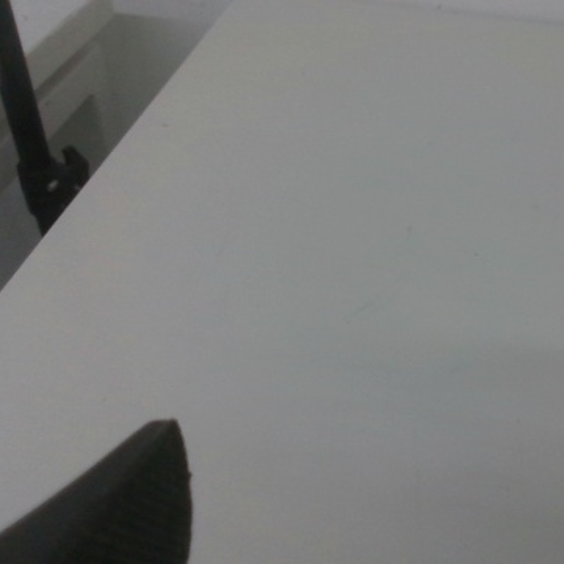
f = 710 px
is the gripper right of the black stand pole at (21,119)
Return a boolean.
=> true
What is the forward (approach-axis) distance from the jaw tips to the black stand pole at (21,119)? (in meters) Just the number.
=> 0.341
